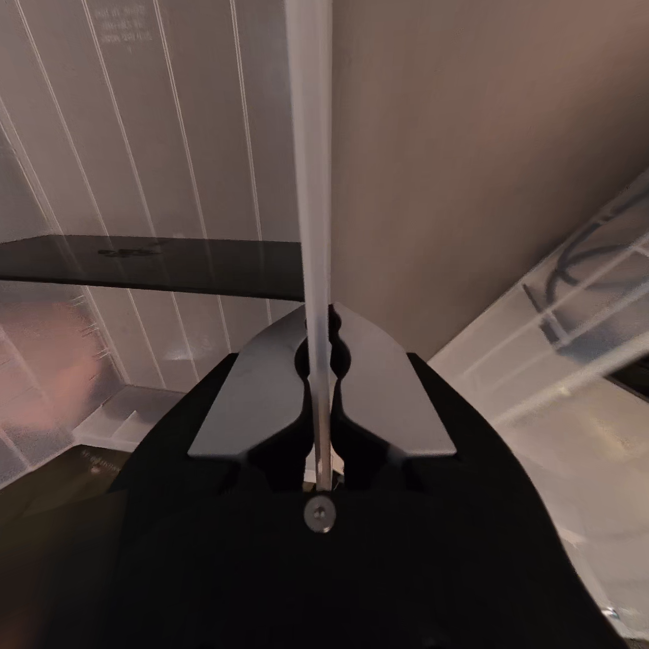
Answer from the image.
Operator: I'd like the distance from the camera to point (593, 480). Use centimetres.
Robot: About 25.7 centimetres.
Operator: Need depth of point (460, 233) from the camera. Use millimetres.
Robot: About 173 millimetres.
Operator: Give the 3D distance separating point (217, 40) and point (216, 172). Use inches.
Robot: About 2.1 inches.
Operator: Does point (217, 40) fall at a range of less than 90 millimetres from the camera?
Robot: No.
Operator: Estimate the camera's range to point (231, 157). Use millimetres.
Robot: About 148 millimetres.
